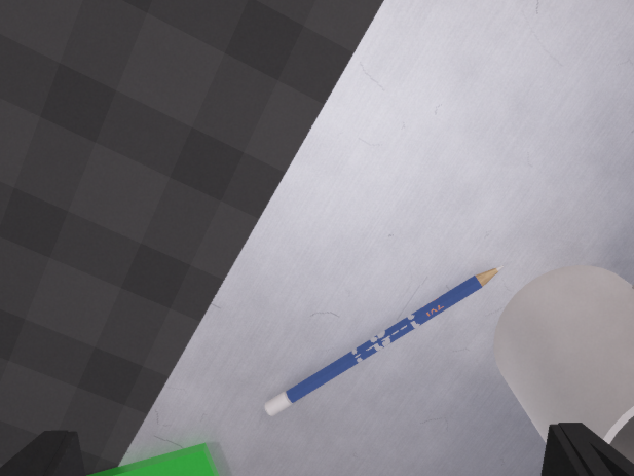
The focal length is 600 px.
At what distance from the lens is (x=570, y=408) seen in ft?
0.705

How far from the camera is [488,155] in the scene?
0.262 m

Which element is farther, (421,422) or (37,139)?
(421,422)

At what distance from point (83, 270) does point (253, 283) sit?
0.077 metres

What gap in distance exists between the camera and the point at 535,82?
0.253 m

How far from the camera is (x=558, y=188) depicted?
268mm

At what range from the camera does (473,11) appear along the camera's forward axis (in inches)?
9.57

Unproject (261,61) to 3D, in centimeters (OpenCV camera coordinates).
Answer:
(-2.3, -7.3, 24.8)

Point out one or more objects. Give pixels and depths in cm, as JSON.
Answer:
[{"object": "mug", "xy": [581, 354], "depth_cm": 22.4}, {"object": "pencil", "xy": [379, 341], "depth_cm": 28.0}]

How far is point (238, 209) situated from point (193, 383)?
0.297ft

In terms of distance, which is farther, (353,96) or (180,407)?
(180,407)

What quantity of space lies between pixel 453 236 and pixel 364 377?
0.270ft

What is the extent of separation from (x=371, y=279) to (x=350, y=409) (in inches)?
2.79

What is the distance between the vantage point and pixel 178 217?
0.267 meters

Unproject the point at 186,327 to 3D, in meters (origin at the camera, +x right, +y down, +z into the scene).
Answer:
(-0.062, 0.042, 0.284)

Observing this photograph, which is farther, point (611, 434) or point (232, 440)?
point (232, 440)

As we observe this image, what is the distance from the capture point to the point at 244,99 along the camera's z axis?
0.827ft

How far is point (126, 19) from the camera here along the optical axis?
0.788 feet
